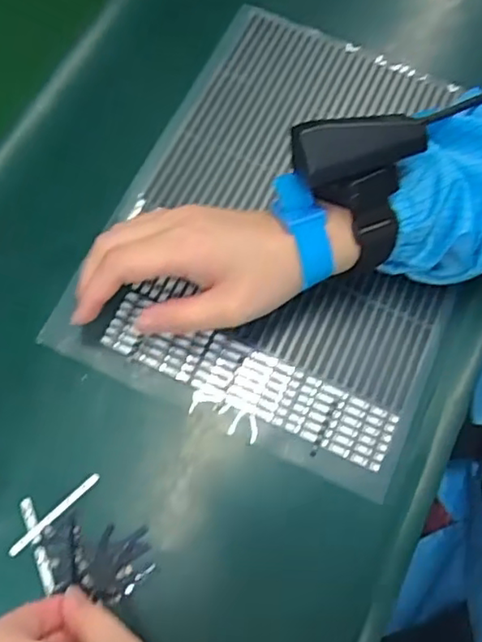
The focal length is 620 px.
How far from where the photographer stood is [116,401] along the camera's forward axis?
37.4cm

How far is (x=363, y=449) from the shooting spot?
373 mm

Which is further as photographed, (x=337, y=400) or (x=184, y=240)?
(x=337, y=400)

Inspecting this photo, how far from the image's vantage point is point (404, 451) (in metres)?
0.37

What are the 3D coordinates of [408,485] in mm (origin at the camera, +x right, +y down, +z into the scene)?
(99, 97, 369)

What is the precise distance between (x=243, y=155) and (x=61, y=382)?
200 mm

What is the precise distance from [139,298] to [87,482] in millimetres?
117

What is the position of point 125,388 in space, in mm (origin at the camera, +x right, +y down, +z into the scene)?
(-70, 41, 378)

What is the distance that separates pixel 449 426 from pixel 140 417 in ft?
0.61

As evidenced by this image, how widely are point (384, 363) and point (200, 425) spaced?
12.2 cm

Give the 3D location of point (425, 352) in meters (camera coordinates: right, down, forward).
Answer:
(0.118, 0.020, 0.399)

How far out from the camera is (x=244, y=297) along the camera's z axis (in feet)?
1.13

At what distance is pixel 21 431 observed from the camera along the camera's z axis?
37.5 centimetres

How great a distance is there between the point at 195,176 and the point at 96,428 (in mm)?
185

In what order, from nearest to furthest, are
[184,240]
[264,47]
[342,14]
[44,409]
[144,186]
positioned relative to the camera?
[184,240], [44,409], [144,186], [264,47], [342,14]

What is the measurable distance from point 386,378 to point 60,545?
217 millimetres

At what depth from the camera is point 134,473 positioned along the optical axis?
36.2 cm

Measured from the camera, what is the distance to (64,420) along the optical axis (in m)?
0.37

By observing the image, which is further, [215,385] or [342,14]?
[342,14]

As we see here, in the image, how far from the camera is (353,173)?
339 millimetres

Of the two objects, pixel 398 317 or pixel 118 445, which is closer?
pixel 118 445

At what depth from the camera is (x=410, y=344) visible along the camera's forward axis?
0.40 metres

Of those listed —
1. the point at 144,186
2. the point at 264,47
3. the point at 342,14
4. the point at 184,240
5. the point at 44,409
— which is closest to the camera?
the point at 184,240
